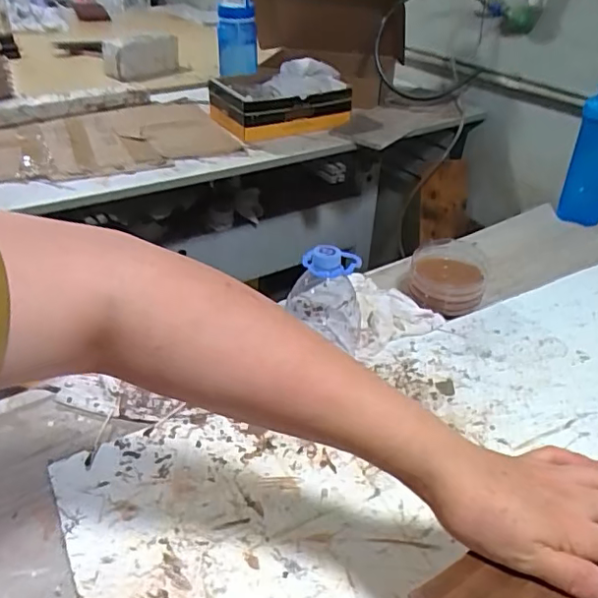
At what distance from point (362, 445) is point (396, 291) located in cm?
46.8

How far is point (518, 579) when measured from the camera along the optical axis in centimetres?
30.9

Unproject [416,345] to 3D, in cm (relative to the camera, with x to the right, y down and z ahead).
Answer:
(14.4, 5.7, 68.9)

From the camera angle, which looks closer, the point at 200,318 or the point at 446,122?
the point at 200,318

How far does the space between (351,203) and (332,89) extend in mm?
434

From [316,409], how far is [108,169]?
1.067 meters

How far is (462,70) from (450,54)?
5.7 cm

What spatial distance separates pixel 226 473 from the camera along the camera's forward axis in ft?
1.728

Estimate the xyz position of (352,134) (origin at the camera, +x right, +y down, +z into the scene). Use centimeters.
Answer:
(13.4, -41.0, 139.7)

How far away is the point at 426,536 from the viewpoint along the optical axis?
1.571 ft

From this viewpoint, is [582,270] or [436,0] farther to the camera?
[436,0]

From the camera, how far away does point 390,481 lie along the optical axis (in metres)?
0.525

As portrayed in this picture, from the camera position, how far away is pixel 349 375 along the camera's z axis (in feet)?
1.011

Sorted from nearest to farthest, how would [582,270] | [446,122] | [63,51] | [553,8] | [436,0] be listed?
1. [582,270]
2. [553,8]
3. [436,0]
4. [446,122]
5. [63,51]

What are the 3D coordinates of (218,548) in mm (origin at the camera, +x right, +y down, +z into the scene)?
(-66, 206, 465)

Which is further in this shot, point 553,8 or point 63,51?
point 63,51

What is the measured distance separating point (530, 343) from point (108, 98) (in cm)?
141.1

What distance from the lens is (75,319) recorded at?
0.259 m

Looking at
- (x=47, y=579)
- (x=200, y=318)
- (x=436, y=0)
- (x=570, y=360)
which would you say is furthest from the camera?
(x=436, y=0)

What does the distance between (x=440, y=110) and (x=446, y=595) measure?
145.8 cm

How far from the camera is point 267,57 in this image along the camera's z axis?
79.04 inches

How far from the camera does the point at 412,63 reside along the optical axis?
67.99 inches

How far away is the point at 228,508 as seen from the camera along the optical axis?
0.495 m
